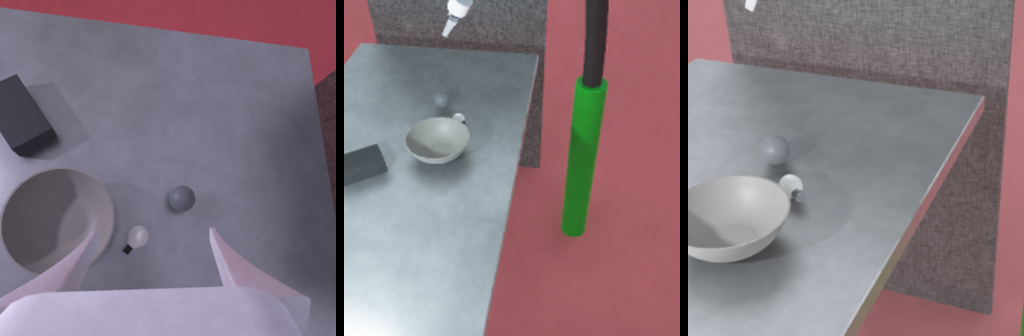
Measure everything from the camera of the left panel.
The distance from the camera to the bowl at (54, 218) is 0.404 metres.
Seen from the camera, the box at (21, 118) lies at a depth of 0.402 metres.
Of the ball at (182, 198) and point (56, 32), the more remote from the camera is point (56, 32).
